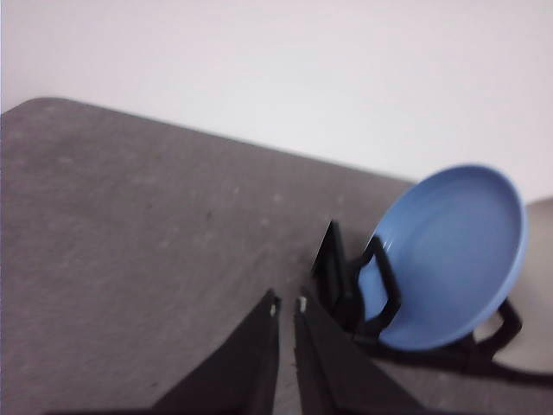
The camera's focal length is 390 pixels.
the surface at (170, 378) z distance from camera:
32.2 centimeters
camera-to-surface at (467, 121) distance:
75.4 centimeters
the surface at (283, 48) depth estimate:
68.6 centimeters
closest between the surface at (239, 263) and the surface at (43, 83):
the surface at (239, 263)
